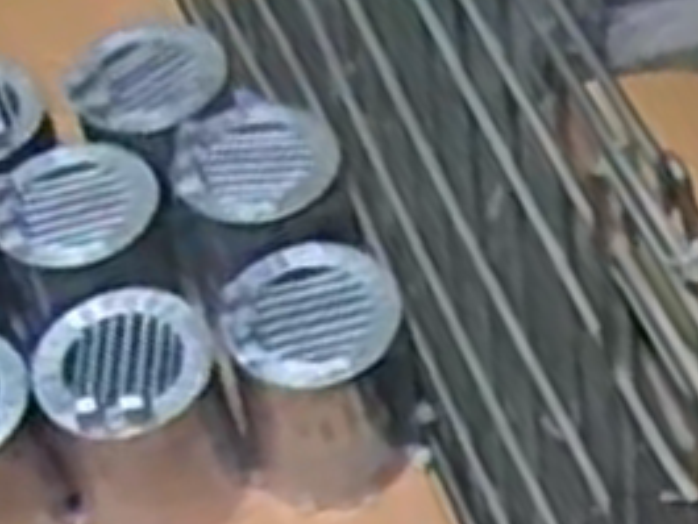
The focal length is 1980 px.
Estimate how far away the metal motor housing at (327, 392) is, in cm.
102.7
